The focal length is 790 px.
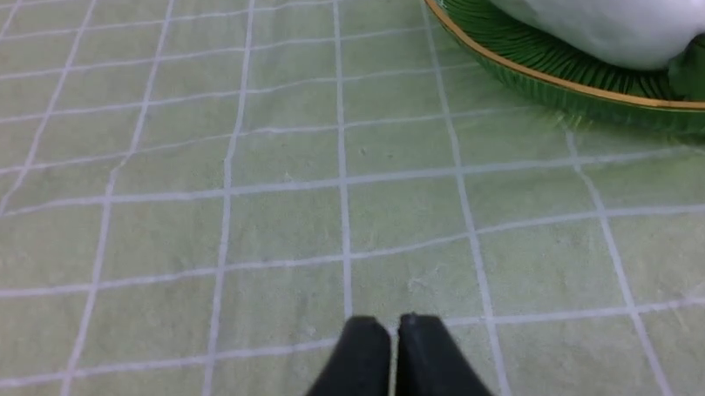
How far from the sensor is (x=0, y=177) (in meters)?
0.36

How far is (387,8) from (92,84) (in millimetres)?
160

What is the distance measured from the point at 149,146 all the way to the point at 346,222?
0.11m

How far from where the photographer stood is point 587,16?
338mm

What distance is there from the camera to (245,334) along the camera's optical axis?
276 millimetres

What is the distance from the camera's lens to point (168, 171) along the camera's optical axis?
342 millimetres

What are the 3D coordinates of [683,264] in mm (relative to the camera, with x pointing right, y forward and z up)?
(116, 274, -23)

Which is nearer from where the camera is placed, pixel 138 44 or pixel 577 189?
pixel 577 189

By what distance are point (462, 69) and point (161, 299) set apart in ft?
0.59

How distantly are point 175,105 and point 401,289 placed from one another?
0.542 ft

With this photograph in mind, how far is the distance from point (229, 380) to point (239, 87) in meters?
0.17

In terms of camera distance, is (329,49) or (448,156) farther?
(329,49)

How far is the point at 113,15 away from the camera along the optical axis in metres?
0.46

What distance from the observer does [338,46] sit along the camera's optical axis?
1.328 ft

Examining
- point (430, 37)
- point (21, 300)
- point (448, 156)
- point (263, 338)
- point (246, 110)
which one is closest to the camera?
point (263, 338)

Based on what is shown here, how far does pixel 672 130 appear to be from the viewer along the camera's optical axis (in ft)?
1.00

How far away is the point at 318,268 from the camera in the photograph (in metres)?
0.29

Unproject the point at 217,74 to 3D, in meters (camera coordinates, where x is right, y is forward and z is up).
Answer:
(-0.068, 0.398, 0.063)

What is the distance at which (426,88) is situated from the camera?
1.205 feet

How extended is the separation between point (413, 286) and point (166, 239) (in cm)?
10.1

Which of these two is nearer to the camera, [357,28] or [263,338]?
[263,338]

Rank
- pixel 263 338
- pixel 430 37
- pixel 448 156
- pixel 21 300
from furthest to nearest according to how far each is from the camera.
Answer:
pixel 430 37 > pixel 448 156 > pixel 21 300 > pixel 263 338

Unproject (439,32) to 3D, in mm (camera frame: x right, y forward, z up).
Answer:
(45, 403, 86)
